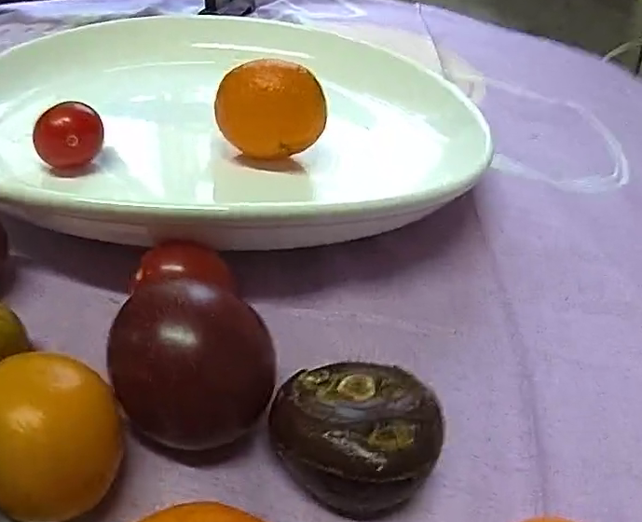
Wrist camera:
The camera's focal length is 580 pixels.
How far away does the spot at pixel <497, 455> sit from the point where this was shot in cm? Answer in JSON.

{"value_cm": 15.1}

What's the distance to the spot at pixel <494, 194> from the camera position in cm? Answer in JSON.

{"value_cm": 26.7}

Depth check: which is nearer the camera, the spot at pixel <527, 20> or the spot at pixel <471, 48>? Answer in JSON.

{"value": "spot at pixel <471, 48>"}

